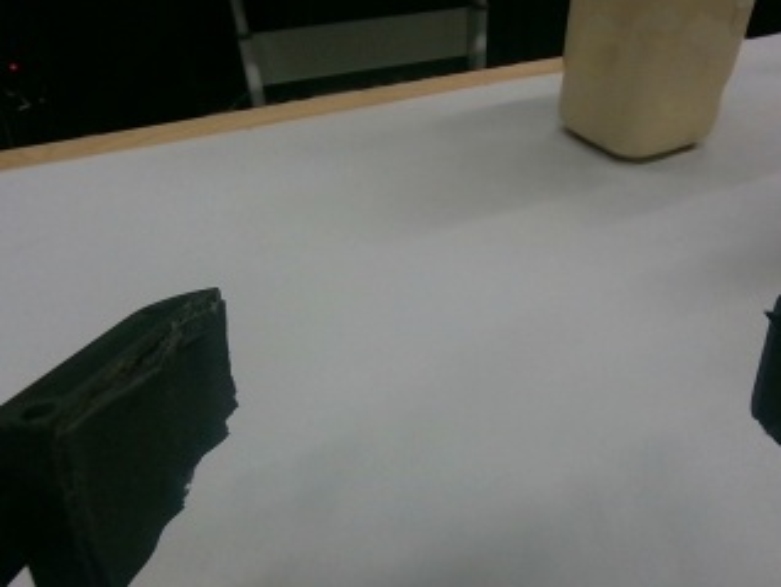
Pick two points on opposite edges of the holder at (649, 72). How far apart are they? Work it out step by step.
Real span ~ 9.7 cm
Edges: (563, 79), (728, 79)
Span in pixels = 728 - 563 = 165 px
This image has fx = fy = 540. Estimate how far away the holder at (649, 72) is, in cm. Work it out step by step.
Depth = focal length * real span / span in pixels = 540 * 9.7 / 165 = 31.7 cm
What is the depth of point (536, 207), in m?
0.291
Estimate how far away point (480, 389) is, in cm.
19.2
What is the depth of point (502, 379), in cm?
19.5
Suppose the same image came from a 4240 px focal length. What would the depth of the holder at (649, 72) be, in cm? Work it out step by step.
Depth = focal length * real span / span in pixels = 4240 * 9.7 / 165 = 249.3 cm
